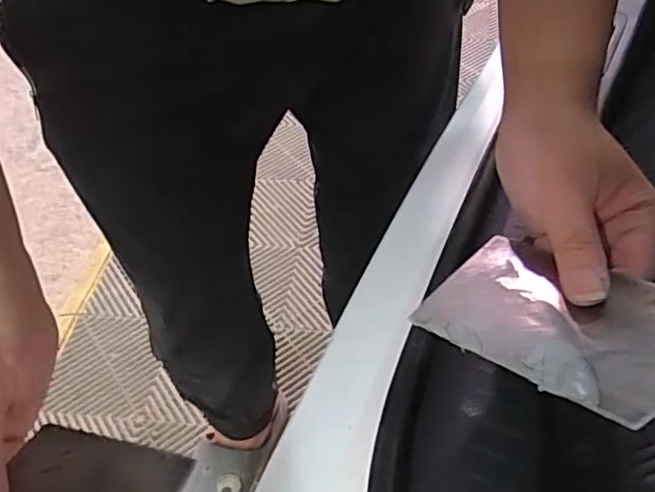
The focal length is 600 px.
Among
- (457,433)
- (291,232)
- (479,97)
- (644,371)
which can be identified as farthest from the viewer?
(291,232)

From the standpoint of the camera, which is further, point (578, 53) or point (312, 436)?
point (312, 436)

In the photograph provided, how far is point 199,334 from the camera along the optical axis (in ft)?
2.276

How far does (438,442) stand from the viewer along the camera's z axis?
0.955 ft

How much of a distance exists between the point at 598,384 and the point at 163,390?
99.4cm

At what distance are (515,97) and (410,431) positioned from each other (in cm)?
18.9

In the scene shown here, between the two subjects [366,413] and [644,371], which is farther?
[366,413]

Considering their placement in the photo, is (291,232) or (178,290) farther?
(291,232)

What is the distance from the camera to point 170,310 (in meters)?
0.638

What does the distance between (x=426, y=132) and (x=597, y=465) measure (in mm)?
395

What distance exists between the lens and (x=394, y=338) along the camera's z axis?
0.362 meters

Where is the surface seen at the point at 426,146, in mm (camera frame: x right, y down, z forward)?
(113, -112, 667)

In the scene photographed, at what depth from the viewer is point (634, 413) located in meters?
0.206

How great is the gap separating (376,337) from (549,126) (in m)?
0.164

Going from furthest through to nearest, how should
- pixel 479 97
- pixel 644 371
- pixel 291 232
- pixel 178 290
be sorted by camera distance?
pixel 291 232, pixel 178 290, pixel 479 97, pixel 644 371

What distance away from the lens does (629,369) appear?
0.220 m

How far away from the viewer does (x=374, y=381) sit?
349 millimetres

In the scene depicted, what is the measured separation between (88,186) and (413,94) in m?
0.332

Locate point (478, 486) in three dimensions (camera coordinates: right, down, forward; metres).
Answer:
(0.069, 0.110, 0.268)

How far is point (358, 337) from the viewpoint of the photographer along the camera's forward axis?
38.3cm

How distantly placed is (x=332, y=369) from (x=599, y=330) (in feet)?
0.581

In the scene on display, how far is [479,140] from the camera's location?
1.588 ft

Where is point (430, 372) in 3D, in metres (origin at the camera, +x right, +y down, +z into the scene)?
(0.055, 0.068, 0.315)
